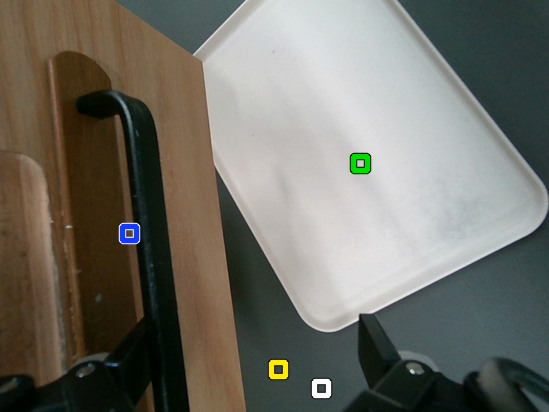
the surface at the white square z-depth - 15.1 in
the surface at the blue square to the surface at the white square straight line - 12.7 in
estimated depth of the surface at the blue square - 6.4 in
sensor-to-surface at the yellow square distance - 16.0 in
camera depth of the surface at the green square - 14.1 in
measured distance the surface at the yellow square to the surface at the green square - 10.5 in
